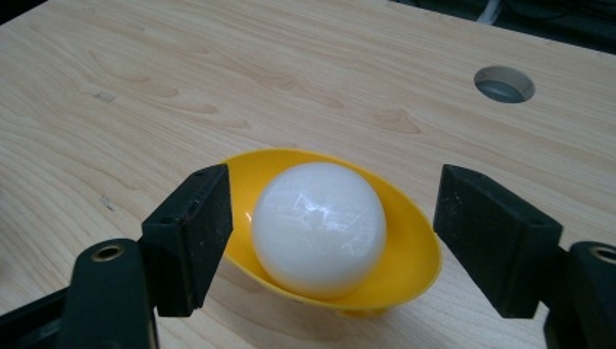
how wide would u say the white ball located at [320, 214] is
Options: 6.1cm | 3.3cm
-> 6.1cm
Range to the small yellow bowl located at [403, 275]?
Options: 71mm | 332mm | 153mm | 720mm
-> 153mm
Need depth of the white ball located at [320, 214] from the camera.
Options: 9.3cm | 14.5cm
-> 14.5cm
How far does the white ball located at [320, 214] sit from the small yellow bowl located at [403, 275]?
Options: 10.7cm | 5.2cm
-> 5.2cm
